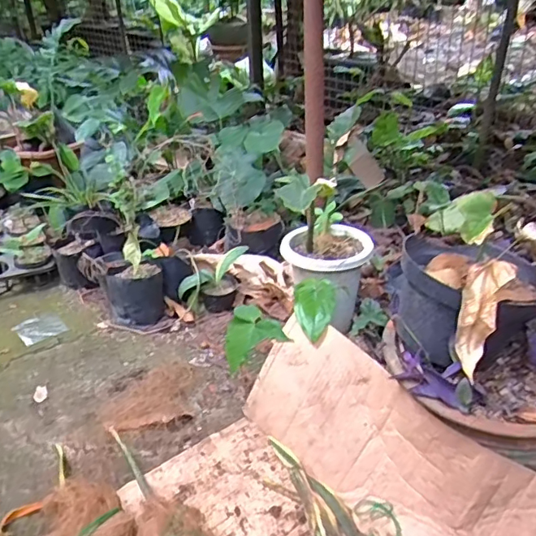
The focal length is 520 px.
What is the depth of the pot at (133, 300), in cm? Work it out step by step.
Edge pixels: (101, 287), (163, 287)
Actual size ≈ 15.0 cm
Size in pixels = 163 − 101 = 62 px
Distance from the camera = focal length × actual size / size in pixels = 520 × 15.0 / 62 = 125.8 cm
